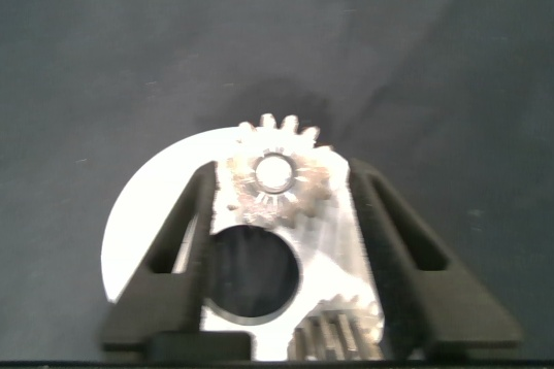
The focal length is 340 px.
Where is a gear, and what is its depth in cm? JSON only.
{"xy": [278, 165], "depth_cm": 11.8}
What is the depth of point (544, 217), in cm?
14.7
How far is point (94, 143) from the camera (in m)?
0.16
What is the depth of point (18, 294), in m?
0.17
